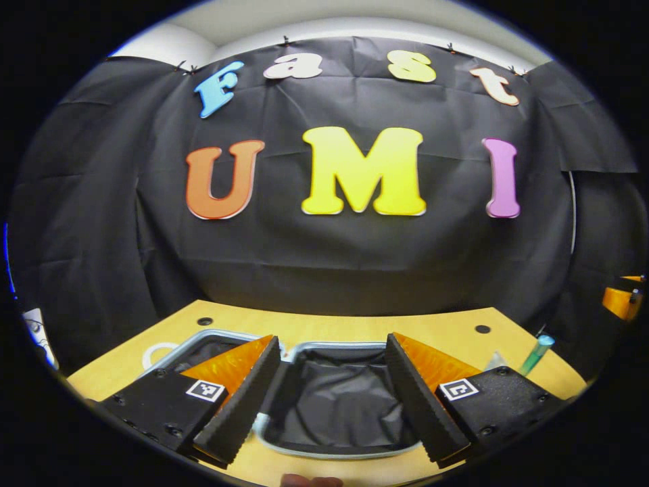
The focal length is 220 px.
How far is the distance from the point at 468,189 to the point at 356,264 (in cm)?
41.7

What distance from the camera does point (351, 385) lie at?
31.1 cm

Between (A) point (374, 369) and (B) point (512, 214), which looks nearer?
(A) point (374, 369)

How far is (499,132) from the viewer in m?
0.415

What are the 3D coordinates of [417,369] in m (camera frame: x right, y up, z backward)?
(0.046, -0.072, -0.083)

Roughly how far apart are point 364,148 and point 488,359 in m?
0.695

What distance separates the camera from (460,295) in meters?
0.566

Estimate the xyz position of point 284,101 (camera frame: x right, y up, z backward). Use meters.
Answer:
(-0.125, 0.477, -0.494)

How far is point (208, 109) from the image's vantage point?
1.737 feet

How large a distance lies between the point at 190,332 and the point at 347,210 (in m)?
0.575

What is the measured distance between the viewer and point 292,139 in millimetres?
532

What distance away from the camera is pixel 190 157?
573mm

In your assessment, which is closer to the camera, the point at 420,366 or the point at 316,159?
the point at 420,366

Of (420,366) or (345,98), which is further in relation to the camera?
(345,98)

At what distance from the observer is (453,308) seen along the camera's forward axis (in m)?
0.574

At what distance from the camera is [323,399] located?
27.4 cm

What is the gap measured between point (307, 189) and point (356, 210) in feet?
0.491

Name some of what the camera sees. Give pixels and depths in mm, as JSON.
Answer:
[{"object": "open suitcase", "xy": [339, 406], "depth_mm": 256}]
